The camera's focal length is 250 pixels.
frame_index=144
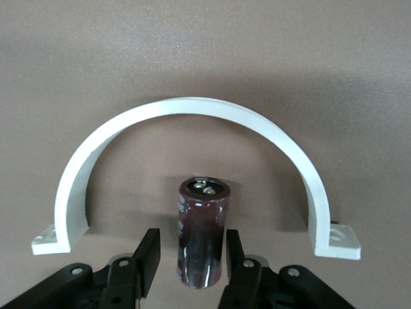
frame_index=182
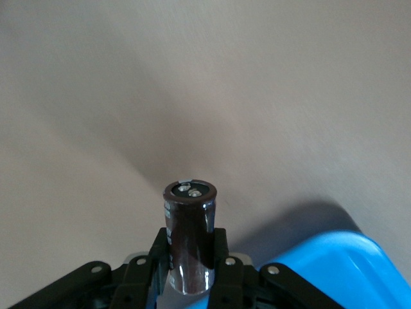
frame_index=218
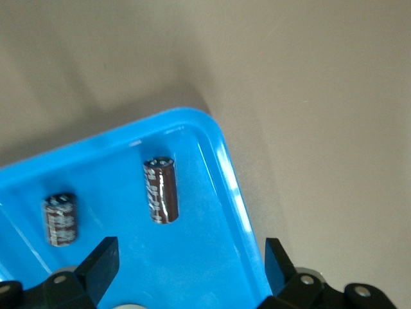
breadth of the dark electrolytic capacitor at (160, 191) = 2.7 centimetres.
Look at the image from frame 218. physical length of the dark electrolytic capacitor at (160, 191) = 6.7 centimetres.
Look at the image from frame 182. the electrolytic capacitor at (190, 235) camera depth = 12.8 centimetres.
